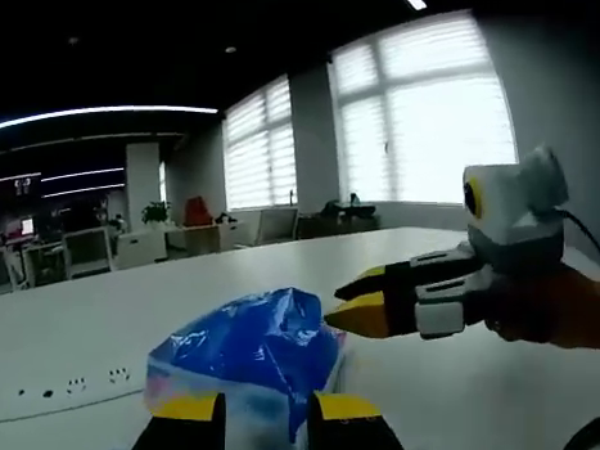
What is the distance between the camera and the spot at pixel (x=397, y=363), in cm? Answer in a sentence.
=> From the viewpoint of this photo, the spot at pixel (x=397, y=363) is 20.1 centimeters away.
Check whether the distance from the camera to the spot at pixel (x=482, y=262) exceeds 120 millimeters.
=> Yes.
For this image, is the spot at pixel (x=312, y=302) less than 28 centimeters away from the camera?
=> Yes.
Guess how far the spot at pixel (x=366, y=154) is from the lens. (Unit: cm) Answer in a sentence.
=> The distance from the camera to the spot at pixel (x=366, y=154) is 256.4 centimeters.
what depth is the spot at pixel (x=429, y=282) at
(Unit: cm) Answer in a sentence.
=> The spot at pixel (x=429, y=282) lies at roughly 19.1 centimeters from the camera.
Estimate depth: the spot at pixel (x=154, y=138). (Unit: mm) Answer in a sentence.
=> From the viewpoint of this photo, the spot at pixel (x=154, y=138) is 5061 millimeters away.
